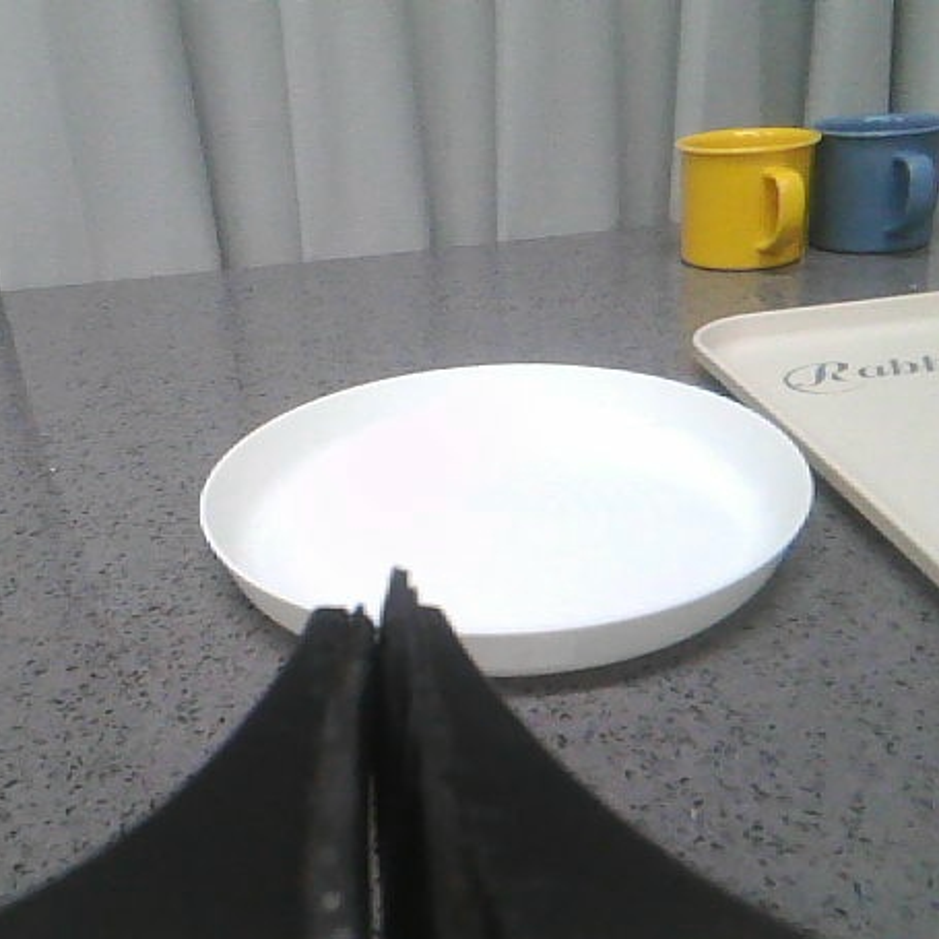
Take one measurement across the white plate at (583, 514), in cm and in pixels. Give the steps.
Real size ≈ 17.4 cm
Opposite edges: (201, 519), (803, 519)
Apparent size = 803 − 201 = 602 px
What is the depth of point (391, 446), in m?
0.391
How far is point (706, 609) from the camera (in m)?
0.254
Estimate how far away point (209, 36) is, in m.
0.665
